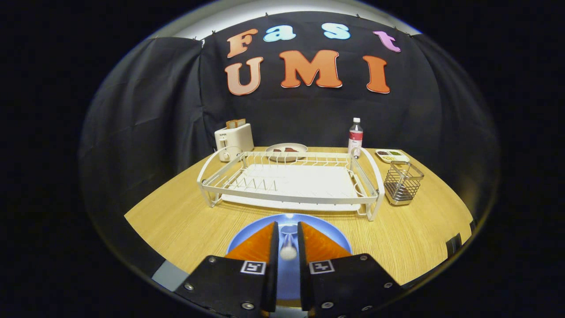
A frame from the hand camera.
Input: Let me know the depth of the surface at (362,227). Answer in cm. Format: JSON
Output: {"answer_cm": 22.8}
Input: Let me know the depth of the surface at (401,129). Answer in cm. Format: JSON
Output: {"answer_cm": 65.4}
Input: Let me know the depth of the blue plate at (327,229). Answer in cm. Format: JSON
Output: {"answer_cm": 22.6}
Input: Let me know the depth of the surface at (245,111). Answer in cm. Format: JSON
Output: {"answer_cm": 84.6}
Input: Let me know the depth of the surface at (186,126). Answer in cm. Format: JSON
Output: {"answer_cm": 79.5}
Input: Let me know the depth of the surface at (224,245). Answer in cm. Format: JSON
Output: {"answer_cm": 21.7}
